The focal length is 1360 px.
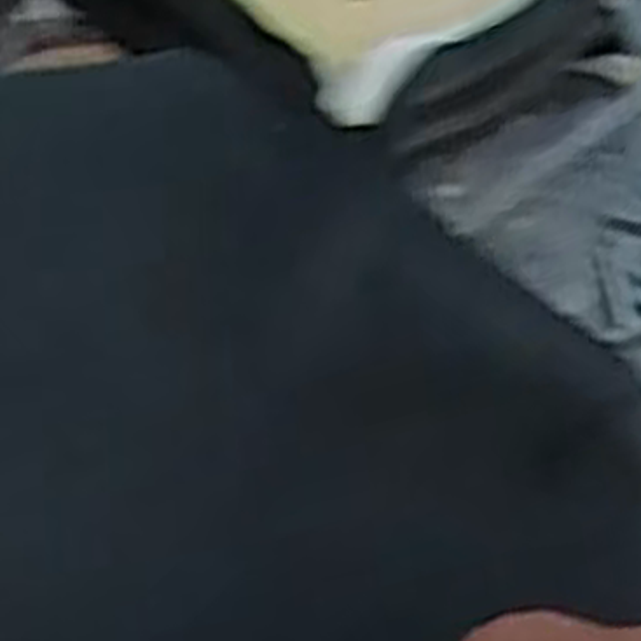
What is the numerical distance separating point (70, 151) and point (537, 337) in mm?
318

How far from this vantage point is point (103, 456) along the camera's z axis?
0.70m

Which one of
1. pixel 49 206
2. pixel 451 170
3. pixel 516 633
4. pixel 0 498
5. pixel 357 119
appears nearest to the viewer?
pixel 516 633

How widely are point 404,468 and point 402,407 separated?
3.7 cm

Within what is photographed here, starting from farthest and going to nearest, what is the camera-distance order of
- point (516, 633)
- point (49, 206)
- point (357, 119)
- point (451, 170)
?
point (451, 170) → point (357, 119) → point (49, 206) → point (516, 633)

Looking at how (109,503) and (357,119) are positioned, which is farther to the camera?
(357,119)

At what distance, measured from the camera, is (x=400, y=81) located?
49.25 inches

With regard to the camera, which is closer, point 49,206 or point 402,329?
point 402,329

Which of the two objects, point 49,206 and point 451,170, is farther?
point 451,170

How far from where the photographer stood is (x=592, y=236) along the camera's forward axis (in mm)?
1338

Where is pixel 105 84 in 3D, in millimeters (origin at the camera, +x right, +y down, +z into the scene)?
(-137, -150, 867)

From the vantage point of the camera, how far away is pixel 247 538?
74.0 centimetres

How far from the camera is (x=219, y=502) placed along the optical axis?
0.73 m

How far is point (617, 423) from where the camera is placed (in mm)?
741

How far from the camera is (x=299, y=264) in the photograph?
77.6 cm

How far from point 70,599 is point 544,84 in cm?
85.7

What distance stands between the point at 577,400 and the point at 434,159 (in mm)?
621

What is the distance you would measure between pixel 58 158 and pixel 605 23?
2.581ft

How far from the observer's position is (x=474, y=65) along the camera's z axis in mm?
1332

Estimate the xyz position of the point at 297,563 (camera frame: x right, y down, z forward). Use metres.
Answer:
(-0.013, 0.136, 0.754)

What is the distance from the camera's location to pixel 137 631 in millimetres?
752

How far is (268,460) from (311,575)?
0.264ft

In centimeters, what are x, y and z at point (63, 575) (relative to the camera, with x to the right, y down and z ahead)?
(-14.0, 13.9, 73.0)
